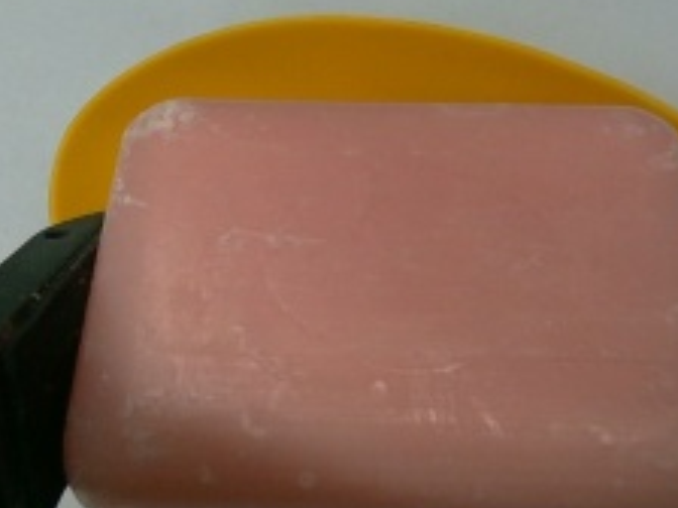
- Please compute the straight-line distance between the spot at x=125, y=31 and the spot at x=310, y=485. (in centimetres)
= 16.9
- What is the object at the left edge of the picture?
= A black, angular part, likely the gripper's
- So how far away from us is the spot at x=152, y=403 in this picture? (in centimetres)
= 6.7
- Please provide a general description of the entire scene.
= A large pink block with rounded corners and a scuffed surface, resembling a bar of soap, fills most of the view. Behind it is a yellow-orange object with a curved rim, set against a plain, pale background. A black part, probably belonging to the gripper, is visible at the left edge.
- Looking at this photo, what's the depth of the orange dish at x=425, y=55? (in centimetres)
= 11.2
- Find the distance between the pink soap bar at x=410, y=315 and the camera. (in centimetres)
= 7.1
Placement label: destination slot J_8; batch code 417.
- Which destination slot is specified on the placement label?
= J_8
